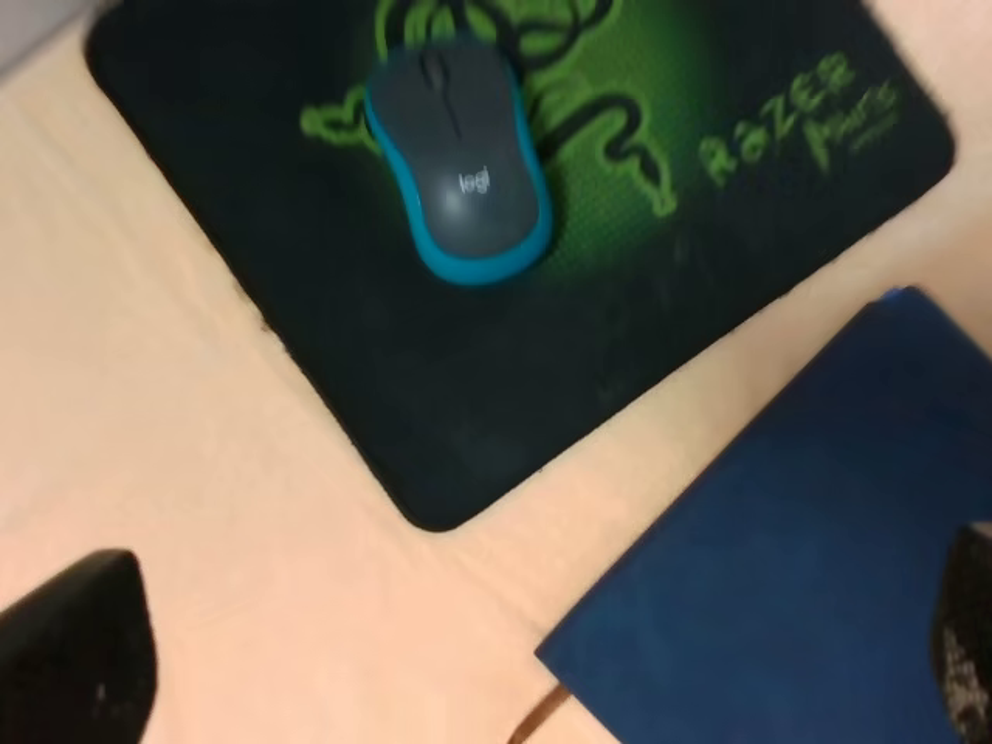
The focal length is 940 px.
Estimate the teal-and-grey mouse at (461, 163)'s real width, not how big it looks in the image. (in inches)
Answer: Around 2.1 in.
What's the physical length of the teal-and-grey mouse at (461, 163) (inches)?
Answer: Around 3.6 in.
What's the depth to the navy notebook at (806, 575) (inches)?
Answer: Around 14.7 in.
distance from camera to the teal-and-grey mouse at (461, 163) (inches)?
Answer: Around 13.5 in.
